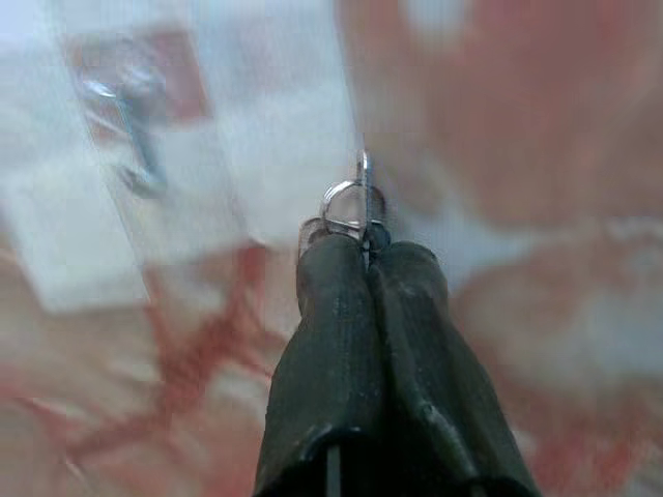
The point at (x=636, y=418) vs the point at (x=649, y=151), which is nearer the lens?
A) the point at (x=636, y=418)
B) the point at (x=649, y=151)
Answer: B
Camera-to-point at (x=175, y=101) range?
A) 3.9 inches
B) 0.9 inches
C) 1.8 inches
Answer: A
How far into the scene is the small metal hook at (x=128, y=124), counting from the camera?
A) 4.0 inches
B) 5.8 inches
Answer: A
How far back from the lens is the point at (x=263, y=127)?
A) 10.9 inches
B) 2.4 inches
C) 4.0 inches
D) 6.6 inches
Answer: C
